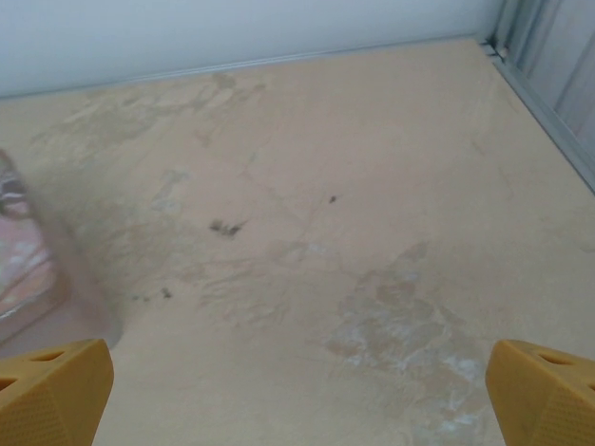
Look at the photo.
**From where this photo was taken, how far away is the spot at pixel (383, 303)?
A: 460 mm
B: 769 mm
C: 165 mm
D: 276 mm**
D

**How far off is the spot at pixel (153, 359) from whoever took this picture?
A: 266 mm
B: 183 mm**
A

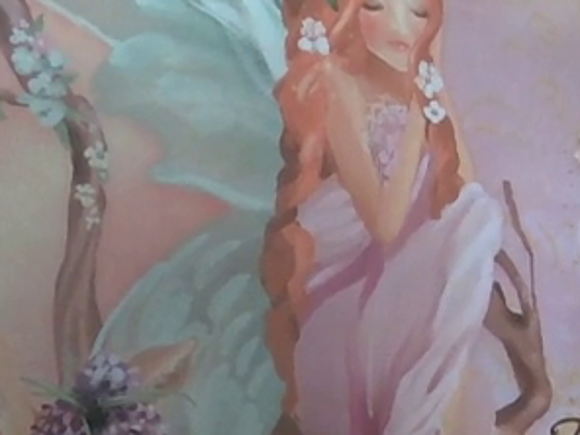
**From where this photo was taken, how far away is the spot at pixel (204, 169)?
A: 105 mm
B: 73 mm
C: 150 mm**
A

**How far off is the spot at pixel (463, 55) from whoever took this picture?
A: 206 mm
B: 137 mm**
B

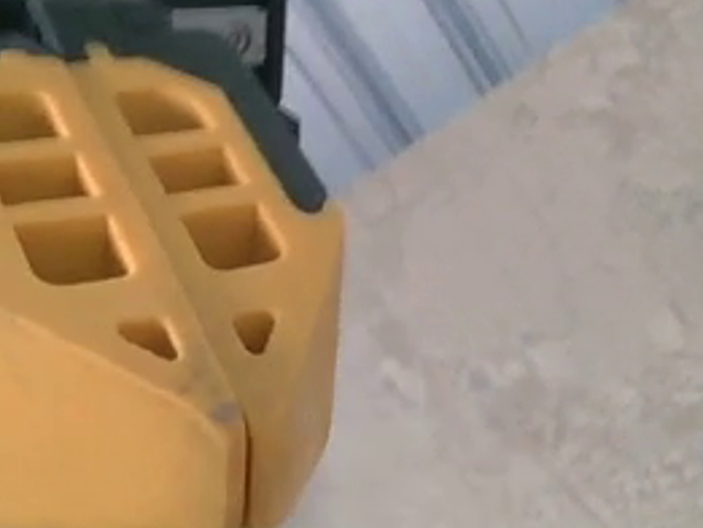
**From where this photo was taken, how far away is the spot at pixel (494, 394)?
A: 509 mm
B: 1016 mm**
A

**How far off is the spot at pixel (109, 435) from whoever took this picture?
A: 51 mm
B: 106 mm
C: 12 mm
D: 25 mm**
B

